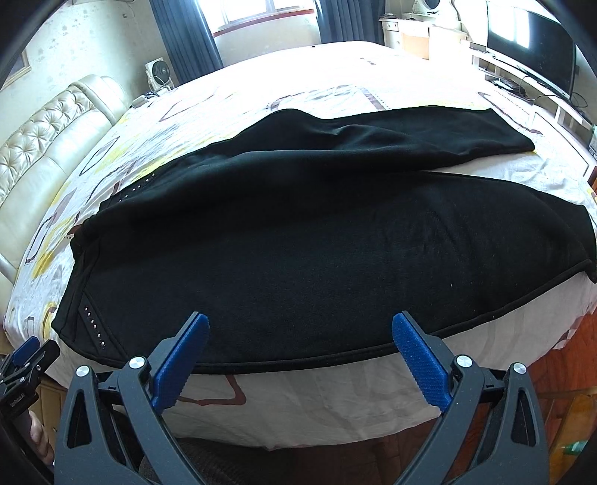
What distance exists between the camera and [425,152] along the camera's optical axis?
0.225 m

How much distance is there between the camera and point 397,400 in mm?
147

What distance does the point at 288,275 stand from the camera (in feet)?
0.606

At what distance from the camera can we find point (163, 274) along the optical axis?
208 millimetres

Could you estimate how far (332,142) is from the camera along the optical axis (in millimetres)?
273

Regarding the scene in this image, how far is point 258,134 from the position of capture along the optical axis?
28.4 cm

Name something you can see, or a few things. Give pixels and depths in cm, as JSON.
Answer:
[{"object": "pants", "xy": [317, 243], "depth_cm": 19.7}, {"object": "bed", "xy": [335, 403], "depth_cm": 15.3}]

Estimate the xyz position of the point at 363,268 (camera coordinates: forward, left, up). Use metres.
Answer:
(0.176, -0.048, -0.013)

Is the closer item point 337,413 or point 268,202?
point 337,413

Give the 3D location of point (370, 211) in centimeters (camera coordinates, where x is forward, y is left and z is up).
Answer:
(20.5, -6.4, 3.7)

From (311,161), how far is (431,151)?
0.486 ft

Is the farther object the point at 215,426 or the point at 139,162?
the point at 139,162

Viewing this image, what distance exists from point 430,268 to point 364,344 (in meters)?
0.080

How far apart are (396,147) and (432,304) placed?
0.178m

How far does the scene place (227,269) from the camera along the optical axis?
0.199 meters

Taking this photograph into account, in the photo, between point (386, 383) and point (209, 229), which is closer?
point (386, 383)

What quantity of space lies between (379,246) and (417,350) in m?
0.111

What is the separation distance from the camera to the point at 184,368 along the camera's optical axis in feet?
0.264
